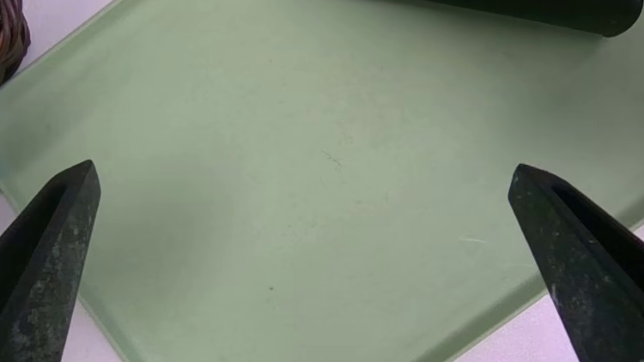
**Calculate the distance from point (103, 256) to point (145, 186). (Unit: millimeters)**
~47 mm

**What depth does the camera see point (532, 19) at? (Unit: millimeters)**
Depth: 305 mm.

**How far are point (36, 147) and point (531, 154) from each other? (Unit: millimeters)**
That's roughly 280 mm.

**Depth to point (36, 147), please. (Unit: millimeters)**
It's roughly 305 mm from the lens.

